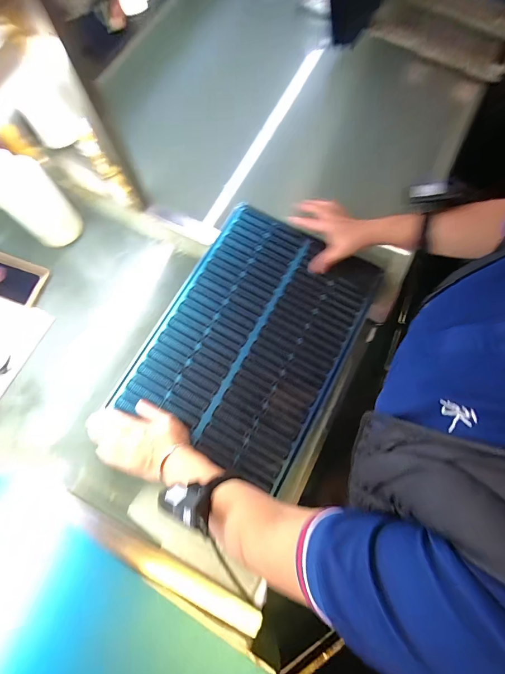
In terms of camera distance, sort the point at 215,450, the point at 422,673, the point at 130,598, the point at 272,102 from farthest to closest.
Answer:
the point at 272,102 → the point at 130,598 → the point at 215,450 → the point at 422,673

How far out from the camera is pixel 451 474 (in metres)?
0.17

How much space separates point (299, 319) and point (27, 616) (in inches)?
28.23

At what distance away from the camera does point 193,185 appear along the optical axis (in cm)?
139.5

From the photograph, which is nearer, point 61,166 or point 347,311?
point 347,311

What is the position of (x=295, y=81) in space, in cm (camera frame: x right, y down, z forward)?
(15.0, -89.8, 111.8)

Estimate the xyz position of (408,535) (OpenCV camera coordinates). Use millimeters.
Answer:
(96, 121, 195)

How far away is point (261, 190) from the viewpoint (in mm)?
1042

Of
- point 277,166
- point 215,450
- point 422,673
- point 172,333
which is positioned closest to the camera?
point 422,673

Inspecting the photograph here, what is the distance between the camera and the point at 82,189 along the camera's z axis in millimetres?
631

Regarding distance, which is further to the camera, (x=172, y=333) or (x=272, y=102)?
(x=272, y=102)

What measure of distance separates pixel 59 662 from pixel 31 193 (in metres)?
0.79

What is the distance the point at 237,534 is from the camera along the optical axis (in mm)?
321

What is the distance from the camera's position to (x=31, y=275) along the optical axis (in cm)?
58.4

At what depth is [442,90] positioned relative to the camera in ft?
2.82

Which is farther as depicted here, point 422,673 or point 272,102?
point 272,102

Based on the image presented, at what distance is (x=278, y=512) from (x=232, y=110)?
1305 mm

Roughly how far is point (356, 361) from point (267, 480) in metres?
0.25

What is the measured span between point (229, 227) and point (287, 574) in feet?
1.79

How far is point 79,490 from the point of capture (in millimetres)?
498

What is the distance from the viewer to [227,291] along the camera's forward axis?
0.57 metres

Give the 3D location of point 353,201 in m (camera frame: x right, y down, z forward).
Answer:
(0.347, -0.463, 1.087)

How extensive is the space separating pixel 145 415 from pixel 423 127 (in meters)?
1.08
